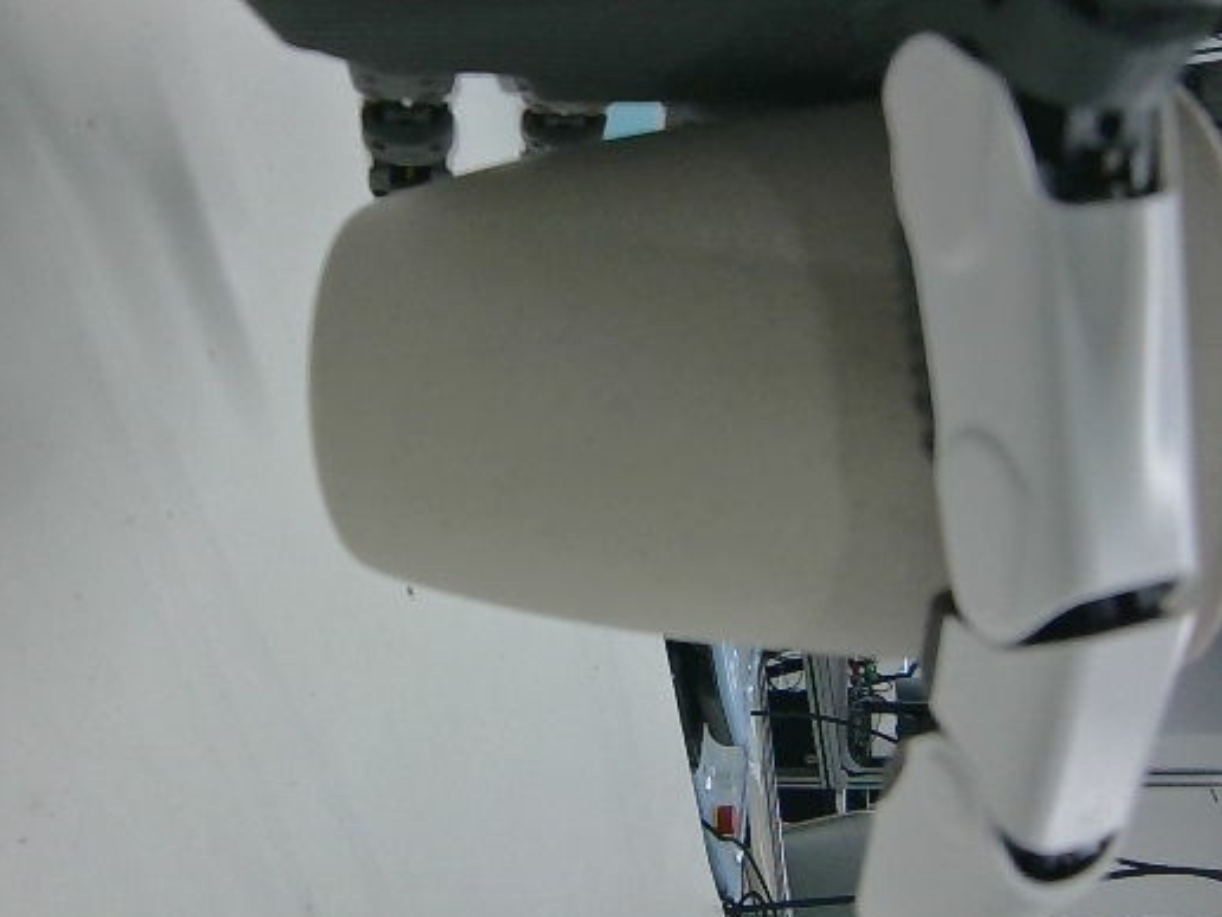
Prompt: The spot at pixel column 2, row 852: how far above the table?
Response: 0 mm.

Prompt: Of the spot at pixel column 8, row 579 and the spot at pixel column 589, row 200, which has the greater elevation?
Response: The spot at pixel column 589, row 200.

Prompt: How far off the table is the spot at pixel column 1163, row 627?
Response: 199 mm.

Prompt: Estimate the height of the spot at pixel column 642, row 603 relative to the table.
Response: 151 mm.

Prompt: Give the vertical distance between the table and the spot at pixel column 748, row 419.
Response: 167 mm.

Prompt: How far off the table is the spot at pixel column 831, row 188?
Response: 176 mm.

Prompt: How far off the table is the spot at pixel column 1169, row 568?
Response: 199 mm.

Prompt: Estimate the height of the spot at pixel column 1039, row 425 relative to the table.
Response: 190 mm.

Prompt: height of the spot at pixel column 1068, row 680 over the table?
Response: 191 mm.

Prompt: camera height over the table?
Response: 182 mm.

